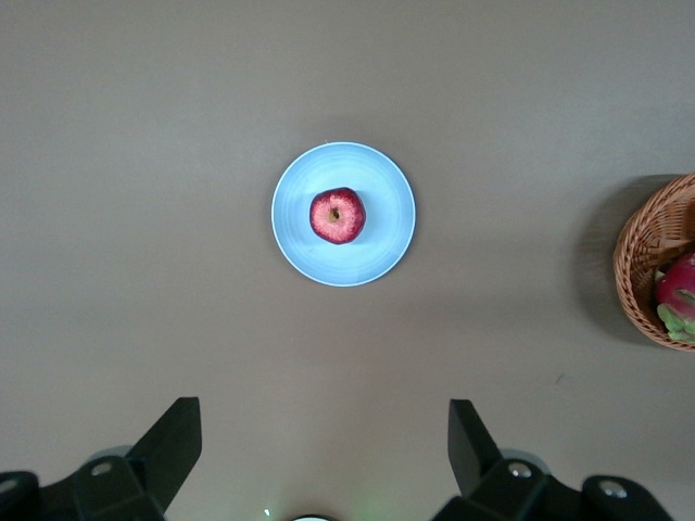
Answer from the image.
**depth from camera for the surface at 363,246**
Approximately 0.602m.

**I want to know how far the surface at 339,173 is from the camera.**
Approximately 0.590m.

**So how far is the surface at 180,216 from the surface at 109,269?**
Approximately 0.141m.

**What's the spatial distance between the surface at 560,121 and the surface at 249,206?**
Approximately 0.451m.

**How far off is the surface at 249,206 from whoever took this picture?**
Approximately 0.608m.

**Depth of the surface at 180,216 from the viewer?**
Approximately 0.613m.

